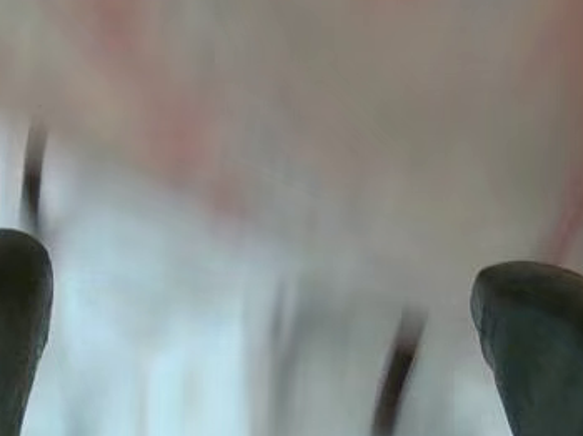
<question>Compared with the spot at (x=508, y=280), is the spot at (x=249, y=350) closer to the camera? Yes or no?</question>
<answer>No</answer>
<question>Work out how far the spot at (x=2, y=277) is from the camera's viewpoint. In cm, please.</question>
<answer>Estimated at 8.0 cm.</answer>
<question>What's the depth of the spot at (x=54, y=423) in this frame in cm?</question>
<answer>The camera is 72.2 cm from the spot at (x=54, y=423).</answer>
